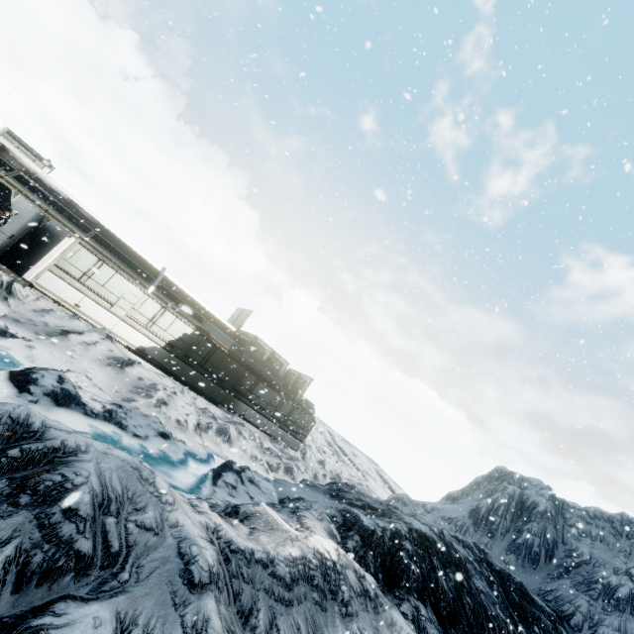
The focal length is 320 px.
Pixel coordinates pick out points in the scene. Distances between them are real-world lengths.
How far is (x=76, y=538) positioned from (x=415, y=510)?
32.9 meters

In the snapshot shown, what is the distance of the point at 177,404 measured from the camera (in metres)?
13.2

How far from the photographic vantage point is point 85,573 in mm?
2604

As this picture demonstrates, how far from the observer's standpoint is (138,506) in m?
3.36

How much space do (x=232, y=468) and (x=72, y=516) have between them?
9.16 metres

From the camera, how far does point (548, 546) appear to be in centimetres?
2395

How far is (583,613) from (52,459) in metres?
28.3

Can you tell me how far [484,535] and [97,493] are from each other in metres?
31.3

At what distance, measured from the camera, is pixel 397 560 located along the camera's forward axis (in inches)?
400

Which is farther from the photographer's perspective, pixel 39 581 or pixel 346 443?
pixel 346 443

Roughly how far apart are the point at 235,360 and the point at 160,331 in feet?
15.0

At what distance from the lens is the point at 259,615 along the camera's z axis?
356 centimetres

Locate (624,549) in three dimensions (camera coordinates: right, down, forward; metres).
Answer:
(23.14, 17.47, 23.84)

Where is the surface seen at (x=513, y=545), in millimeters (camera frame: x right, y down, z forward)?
(14994, 17411, 24172)

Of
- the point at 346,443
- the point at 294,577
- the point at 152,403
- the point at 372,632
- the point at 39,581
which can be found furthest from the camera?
the point at 346,443

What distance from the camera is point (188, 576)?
2.98 meters

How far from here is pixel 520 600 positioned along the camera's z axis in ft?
53.9

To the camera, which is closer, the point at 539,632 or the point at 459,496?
the point at 539,632

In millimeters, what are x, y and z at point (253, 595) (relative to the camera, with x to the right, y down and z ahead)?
(-749, 3270, 3717)

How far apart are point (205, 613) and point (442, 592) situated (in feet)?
36.4

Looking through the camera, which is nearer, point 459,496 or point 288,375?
point 288,375

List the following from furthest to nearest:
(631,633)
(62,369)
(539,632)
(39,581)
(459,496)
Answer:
(459,496), (631,633), (539,632), (62,369), (39,581)

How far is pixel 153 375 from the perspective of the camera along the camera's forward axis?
1417 centimetres
